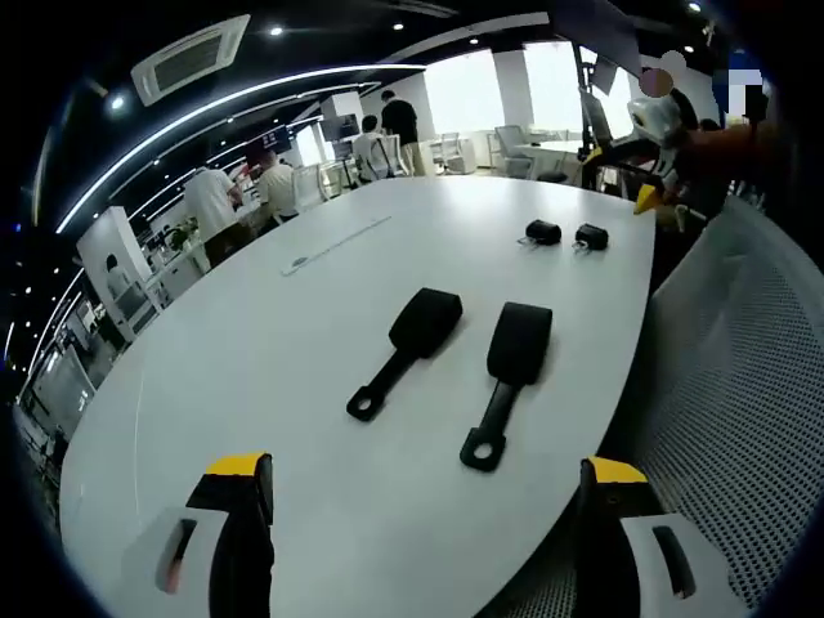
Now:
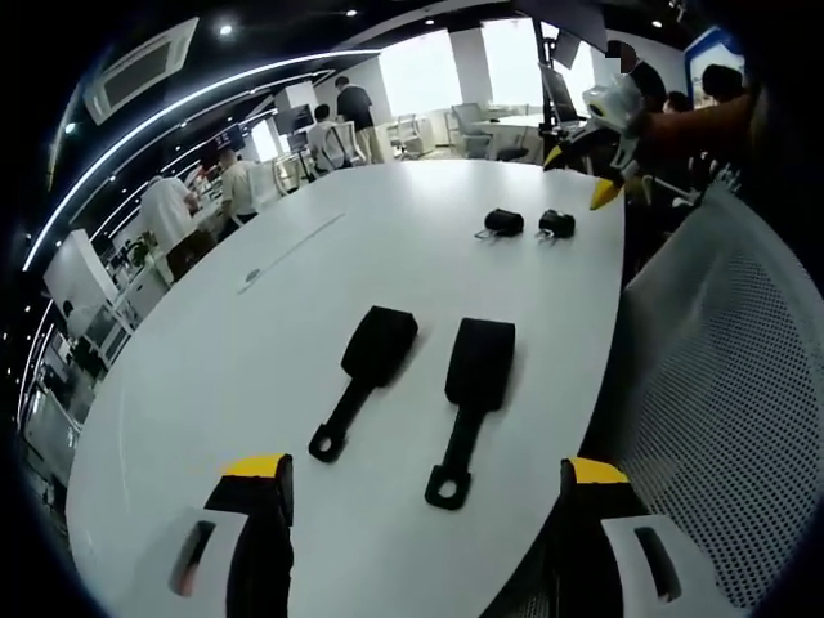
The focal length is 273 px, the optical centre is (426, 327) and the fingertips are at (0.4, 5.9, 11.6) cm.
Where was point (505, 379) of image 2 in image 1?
[541, 358]
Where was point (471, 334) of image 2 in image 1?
[513, 315]
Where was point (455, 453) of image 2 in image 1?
[491, 419]
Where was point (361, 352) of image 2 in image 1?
[407, 326]
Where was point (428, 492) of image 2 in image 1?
[463, 452]
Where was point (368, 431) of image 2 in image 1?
[408, 397]
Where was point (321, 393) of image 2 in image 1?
[359, 363]
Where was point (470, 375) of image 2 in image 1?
[510, 349]
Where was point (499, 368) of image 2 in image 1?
[537, 347]
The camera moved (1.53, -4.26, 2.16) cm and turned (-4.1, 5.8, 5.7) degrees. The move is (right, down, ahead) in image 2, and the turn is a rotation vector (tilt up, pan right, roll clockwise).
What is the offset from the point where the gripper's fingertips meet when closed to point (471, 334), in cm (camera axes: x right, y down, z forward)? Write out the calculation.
Match in image 1: (513, 315)
Lens distortion: small
Corrected for the turn = (513, 315) rotated by (4.1, -5.8, -5.7) degrees = (481, 289)
Parallax in y = 289 - 334 = -45 px
Pixels from centre = 289 - 327 = -38 px
Depth = (focal length · move down - pixels from centre · move ahead) / parallax = (273 · (-4.26) - (-38) · 2.16) / (-45) = (-1162.98 - (-82.08)) / (-45) = -1080.9 / (-45) = 24.0 cm
Right of the camera = (x - centre x) · depth / focal length = (471 - 426) · 24.0 / 273 = 4.0 cm
Down from the camera = (y - centre y) · depth / focal length = (334 - 327) · 24.0 / 273 = 0.6 cm
Offset = (right, down, depth) - fingertips = (4.0, 0.6, 24.0) - (0.4, 5.9, 11.6) = (3.6, -5.3, 12.4) cm
Between the fingers? no
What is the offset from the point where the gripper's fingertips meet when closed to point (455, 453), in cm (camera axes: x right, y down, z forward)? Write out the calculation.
Match in image 1: (491, 419)
Lens distortion: too large to triangulate
Depth by eye ≈ 19.3 cm
Right of the camera ≈ 2.2 cm
Down from the camera ≈ 9.7 cm
Offset = (right, down, depth) - fingertips = (2.2, 9.7, 19.3) - (0.4, 5.9, 11.6) = (1.8, 3.8, 7.7) cm
Between the fingers? no
